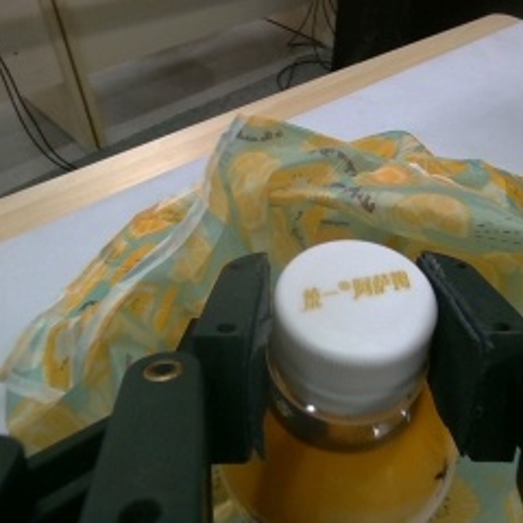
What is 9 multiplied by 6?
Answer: 54
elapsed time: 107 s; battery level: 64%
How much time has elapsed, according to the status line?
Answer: 107 seconds
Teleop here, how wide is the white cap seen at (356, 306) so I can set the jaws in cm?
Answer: 2.8
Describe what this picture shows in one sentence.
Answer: A black robotic gripper is around the top of a bottle of orange-brown liquid, with a crumpled plastic bag with a yellow and green pattern behind it on a table.
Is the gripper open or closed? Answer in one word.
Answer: Open
